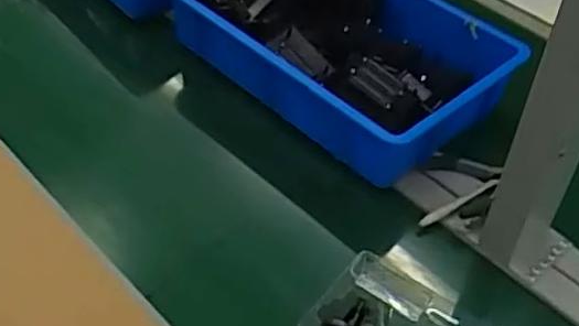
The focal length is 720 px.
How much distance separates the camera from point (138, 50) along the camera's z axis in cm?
107.9

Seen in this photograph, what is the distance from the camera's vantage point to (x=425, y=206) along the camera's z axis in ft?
2.670

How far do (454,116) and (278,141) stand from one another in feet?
0.738

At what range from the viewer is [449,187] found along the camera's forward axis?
33.89 inches

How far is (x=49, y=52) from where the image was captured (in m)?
1.051

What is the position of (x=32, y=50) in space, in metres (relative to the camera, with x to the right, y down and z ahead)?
(-0.378, -0.167, 1.066)

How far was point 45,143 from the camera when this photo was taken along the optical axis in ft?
3.364

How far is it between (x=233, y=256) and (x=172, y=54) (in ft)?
1.114

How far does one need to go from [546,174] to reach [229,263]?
364 mm

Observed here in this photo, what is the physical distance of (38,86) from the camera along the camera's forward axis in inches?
41.31

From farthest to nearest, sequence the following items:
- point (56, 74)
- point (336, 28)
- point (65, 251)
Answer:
point (56, 74)
point (336, 28)
point (65, 251)

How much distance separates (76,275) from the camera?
2.391 ft

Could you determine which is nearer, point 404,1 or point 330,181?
point 330,181

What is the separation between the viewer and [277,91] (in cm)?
87.1

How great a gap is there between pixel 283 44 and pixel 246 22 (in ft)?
0.190

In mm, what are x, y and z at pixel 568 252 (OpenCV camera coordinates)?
(305, 98, 780)

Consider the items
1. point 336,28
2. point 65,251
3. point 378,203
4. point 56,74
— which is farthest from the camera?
point 56,74

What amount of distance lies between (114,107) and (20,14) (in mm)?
245

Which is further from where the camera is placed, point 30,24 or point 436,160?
point 30,24

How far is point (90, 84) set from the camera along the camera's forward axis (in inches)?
39.39

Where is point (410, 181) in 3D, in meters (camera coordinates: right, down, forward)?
(0.142, 0.021, 0.840)

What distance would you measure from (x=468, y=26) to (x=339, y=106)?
0.256 meters
